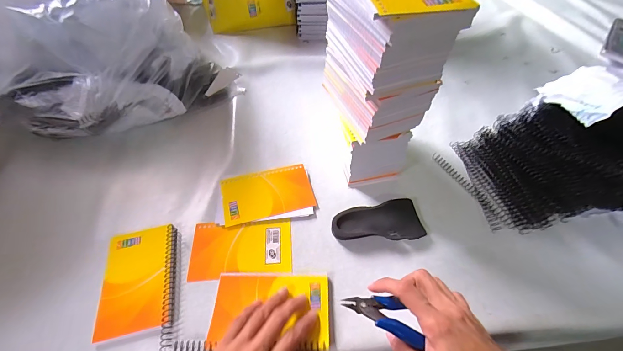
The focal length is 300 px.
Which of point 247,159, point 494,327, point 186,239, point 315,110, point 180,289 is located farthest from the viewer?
point 315,110

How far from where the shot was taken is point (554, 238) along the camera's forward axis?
1.269ft

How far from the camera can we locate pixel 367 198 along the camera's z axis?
43.5 cm

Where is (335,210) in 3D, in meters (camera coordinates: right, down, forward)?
(0.034, 0.049, 0.427)

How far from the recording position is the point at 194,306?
35.0cm

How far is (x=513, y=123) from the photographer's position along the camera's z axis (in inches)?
17.81

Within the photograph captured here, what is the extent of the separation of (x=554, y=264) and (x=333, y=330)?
0.923ft

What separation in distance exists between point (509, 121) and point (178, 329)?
530 mm

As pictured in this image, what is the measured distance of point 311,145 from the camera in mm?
508

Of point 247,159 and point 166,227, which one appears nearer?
point 166,227

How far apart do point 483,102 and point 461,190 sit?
22.9 cm

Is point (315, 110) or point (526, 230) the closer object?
point (526, 230)

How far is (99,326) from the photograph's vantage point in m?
0.334

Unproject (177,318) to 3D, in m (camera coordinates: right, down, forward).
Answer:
(-0.152, 0.163, 0.342)

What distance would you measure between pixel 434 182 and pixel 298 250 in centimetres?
22.5

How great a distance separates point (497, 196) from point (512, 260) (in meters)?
0.092

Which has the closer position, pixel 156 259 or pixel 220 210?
pixel 156 259

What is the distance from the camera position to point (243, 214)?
16.62 inches

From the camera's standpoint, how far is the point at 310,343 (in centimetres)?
31.3

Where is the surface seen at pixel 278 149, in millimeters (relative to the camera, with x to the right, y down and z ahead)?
(-55, -45, 511)

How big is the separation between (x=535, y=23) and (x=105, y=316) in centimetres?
97.8

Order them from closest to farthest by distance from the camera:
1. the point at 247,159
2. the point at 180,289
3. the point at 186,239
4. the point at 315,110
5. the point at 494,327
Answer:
1. the point at 494,327
2. the point at 180,289
3. the point at 186,239
4. the point at 247,159
5. the point at 315,110

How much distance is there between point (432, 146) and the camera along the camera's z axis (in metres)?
0.489
